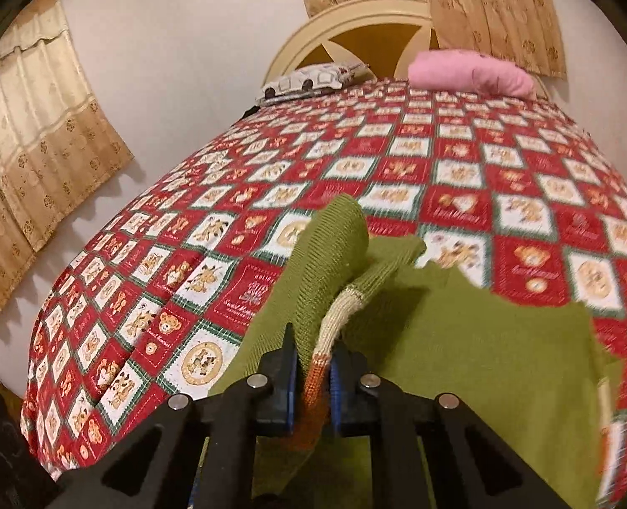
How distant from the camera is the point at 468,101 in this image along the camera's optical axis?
2.057 feet

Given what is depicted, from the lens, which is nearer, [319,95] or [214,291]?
[214,291]

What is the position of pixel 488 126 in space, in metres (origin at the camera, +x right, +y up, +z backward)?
(0.414, 0.307, -0.451)

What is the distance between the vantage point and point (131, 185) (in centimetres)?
140.5

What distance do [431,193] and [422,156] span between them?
126mm

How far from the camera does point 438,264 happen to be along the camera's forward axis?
232mm

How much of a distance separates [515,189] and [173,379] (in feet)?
1.631

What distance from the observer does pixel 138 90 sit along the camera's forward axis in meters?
1.203

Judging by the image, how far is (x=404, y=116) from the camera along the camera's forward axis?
22.80 inches

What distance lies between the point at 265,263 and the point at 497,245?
0.269 meters

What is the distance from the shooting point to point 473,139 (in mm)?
413

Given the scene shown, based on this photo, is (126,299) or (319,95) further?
(319,95)

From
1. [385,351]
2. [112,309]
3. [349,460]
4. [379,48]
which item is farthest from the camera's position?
[379,48]

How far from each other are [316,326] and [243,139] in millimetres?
938

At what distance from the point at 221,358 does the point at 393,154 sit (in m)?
0.423

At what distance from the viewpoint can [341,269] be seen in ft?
0.363

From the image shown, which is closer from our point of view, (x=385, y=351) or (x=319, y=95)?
(x=385, y=351)

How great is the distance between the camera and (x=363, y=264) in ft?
0.407

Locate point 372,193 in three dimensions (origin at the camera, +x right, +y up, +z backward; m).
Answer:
(0.083, 0.086, -0.348)

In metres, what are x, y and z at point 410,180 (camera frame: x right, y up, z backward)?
(0.145, 0.111, -0.355)

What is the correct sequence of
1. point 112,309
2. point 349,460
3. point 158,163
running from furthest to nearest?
point 158,163, point 112,309, point 349,460

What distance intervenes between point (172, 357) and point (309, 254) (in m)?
0.225

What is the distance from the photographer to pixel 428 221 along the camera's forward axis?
279 mm
